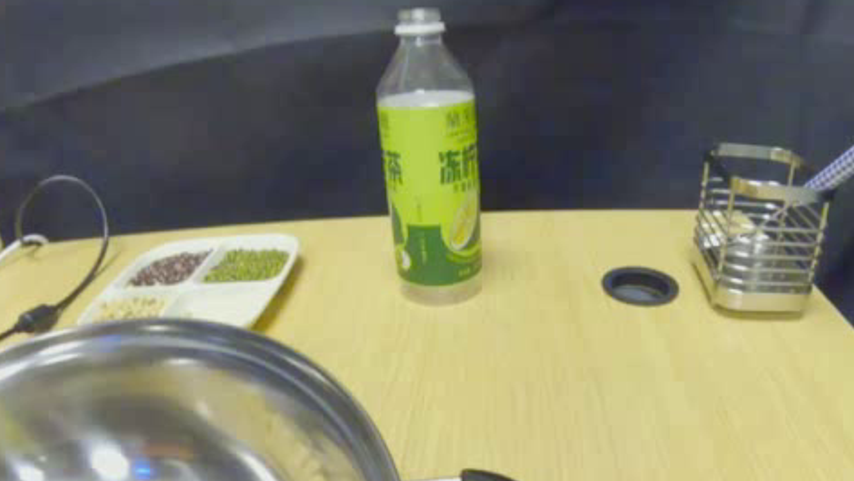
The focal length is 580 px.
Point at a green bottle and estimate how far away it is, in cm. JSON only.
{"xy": [427, 107], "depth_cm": 32.6}
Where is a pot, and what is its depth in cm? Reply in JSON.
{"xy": [161, 402], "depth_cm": 24.6}
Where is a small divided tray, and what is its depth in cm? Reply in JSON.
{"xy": [233, 297], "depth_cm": 40.1}
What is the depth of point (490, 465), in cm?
26.5
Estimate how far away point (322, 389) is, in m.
0.208
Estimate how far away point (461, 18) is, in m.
0.541
